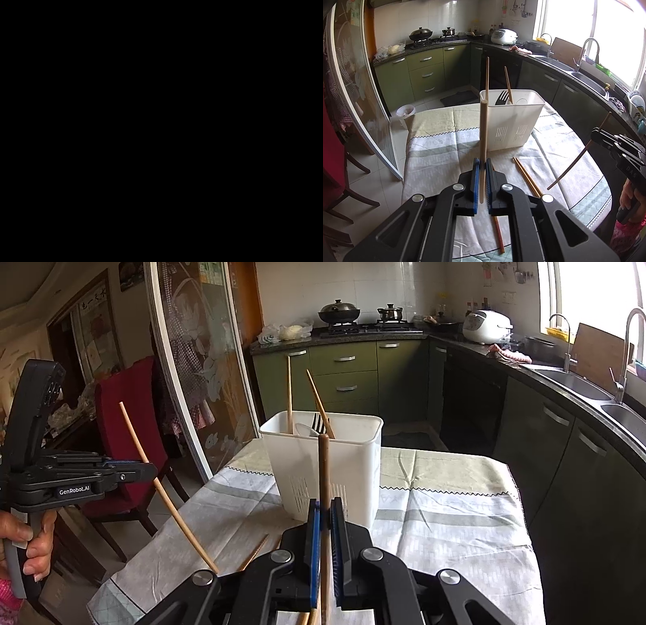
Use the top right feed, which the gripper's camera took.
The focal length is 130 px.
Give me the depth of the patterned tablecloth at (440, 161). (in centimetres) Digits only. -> 32.6
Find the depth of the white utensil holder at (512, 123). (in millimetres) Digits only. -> 290
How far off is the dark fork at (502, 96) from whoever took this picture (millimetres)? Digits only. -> 300
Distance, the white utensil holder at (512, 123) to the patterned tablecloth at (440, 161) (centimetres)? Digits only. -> 20.8
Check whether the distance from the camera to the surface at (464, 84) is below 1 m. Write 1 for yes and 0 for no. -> 0
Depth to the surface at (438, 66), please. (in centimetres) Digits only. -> 144.8
